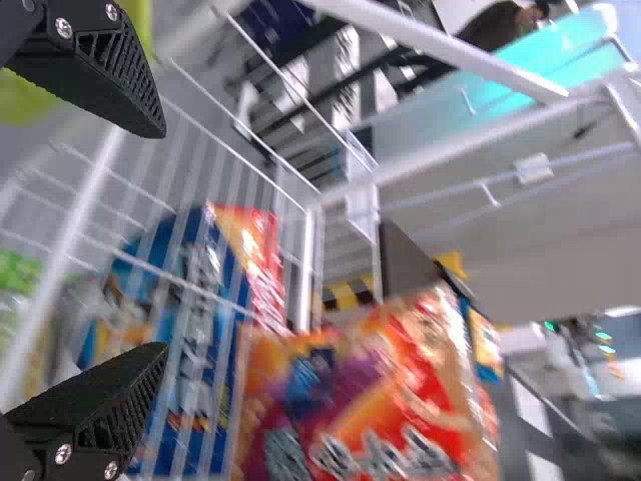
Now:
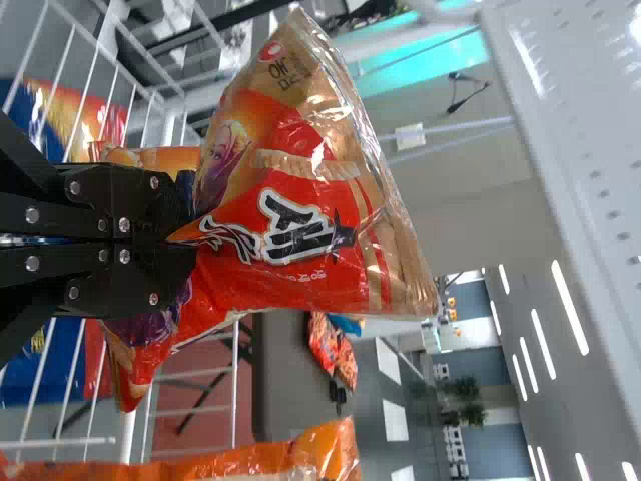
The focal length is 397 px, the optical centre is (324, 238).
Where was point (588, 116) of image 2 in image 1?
out of view
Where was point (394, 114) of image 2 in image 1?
[512, 148]
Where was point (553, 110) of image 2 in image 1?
out of view
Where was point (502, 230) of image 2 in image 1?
out of view
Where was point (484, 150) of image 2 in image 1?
[626, 174]
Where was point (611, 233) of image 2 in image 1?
out of view
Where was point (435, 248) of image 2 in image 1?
[576, 284]
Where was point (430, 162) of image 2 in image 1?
[559, 194]
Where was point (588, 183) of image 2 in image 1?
out of view
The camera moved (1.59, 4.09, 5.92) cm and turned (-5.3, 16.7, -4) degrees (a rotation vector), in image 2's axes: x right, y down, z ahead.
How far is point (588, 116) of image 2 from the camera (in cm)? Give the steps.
Same point in image 1: out of view, so can't triangulate
Estimated depth ≈ 29.3 cm
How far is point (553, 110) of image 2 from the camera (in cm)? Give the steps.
Same point in image 1: out of view, so can't triangulate
Estimated depth ≈ 30.3 cm
